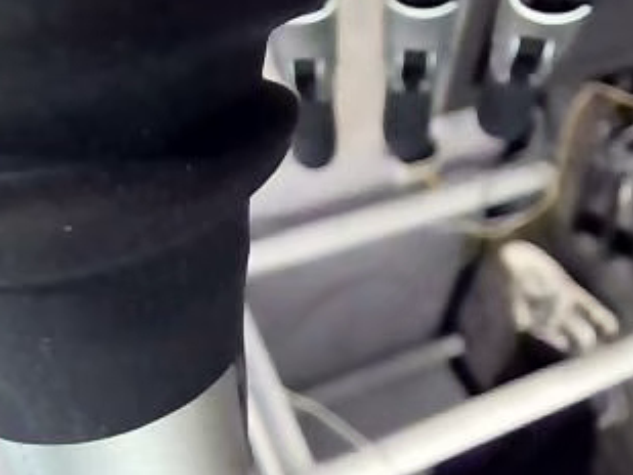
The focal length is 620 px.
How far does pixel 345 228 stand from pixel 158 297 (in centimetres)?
96.7

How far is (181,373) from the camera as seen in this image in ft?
0.267

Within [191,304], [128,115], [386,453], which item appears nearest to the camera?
[128,115]

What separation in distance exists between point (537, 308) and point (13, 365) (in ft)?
3.583

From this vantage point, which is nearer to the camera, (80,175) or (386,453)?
(80,175)

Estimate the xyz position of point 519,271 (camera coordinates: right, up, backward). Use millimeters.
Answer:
(359, -59, -1076)

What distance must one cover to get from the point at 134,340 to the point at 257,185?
2.5 centimetres

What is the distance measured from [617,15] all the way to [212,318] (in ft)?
1.032

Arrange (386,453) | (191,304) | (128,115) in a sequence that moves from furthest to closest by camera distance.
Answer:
(386,453) > (191,304) > (128,115)

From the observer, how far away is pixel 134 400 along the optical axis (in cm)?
8.3

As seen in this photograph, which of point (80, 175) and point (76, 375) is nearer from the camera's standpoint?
point (80, 175)

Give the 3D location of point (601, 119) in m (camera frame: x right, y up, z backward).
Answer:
(0.409, 0.171, -0.858)

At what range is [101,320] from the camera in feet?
0.228

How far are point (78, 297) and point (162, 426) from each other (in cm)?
3.2

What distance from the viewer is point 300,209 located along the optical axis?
3.433 feet

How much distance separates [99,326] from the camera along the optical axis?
0.070m

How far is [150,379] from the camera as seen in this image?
80 mm

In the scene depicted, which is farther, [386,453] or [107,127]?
[386,453]

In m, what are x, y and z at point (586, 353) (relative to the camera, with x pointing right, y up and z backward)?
(0.444, -0.190, -0.989)

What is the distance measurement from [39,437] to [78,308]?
37mm

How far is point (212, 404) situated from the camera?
90 millimetres

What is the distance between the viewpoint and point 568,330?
1.044 meters

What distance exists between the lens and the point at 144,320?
0.071 metres
